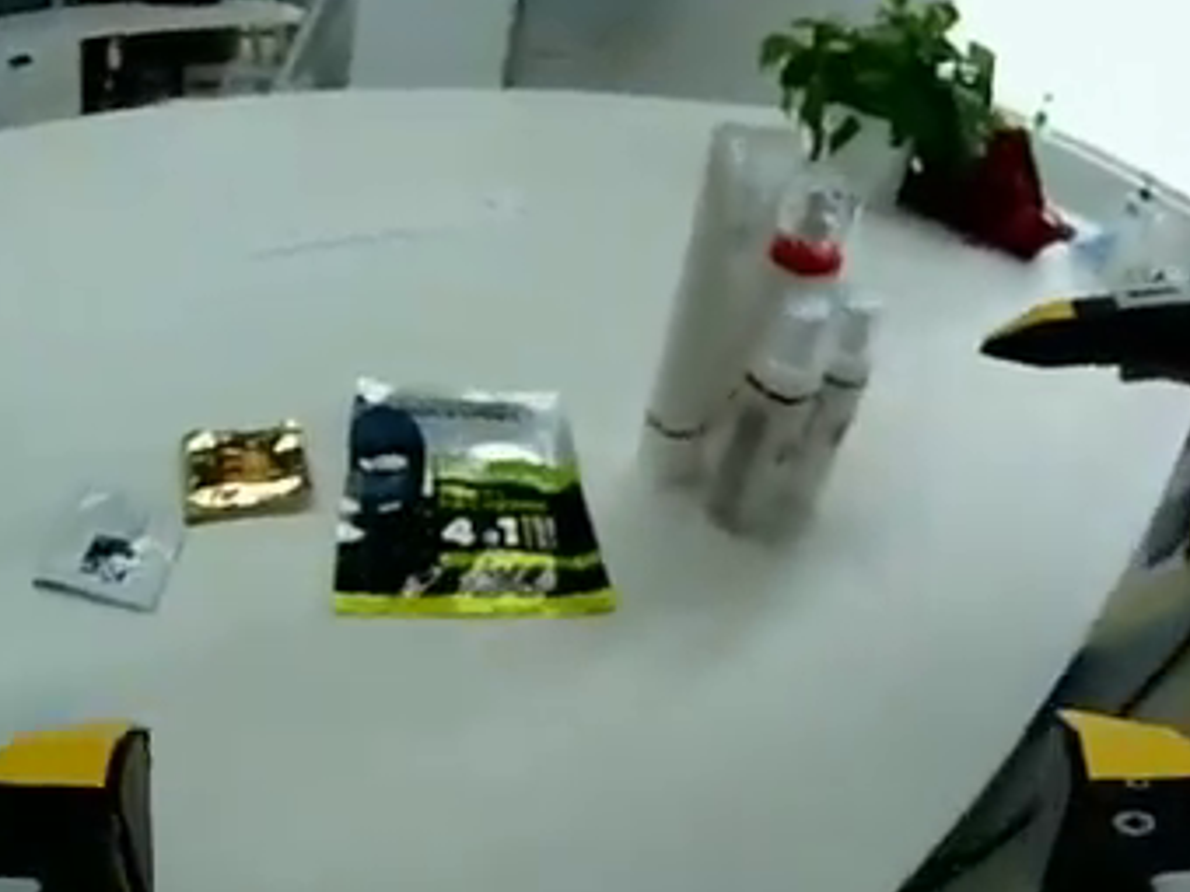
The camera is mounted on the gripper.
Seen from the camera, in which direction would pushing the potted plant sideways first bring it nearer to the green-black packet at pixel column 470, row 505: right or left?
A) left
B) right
A
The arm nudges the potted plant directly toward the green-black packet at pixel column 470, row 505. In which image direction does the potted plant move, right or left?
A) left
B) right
A
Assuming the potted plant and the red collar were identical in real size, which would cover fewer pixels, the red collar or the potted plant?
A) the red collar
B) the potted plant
B
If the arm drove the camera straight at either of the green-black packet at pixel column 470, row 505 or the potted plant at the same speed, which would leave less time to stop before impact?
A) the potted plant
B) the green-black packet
B
